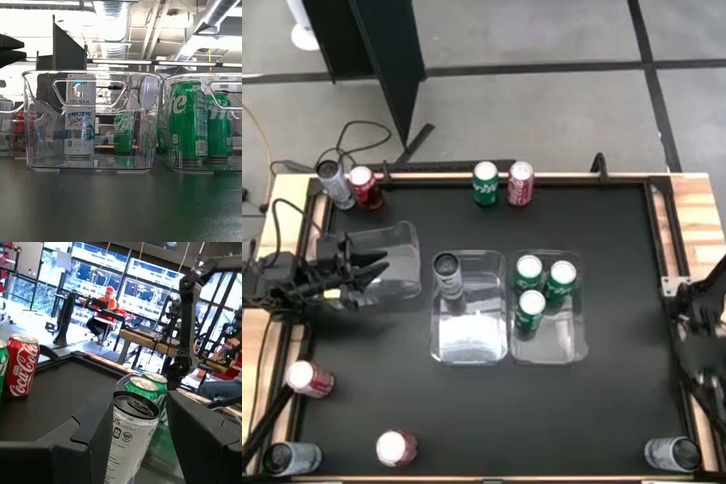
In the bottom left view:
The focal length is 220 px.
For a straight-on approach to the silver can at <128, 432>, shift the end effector 2 mm to the left and 84 mm down.
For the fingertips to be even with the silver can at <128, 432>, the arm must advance 86 mm.
